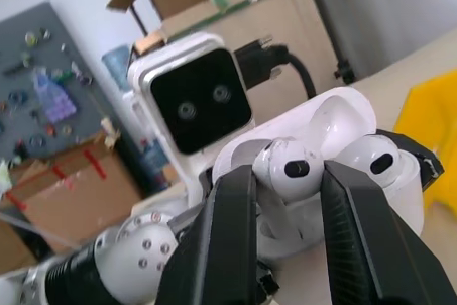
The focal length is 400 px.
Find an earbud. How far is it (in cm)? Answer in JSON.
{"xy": [288, 168], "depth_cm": 9.4}
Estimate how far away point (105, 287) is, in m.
0.246
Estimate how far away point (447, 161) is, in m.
0.271
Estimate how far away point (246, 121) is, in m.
0.195
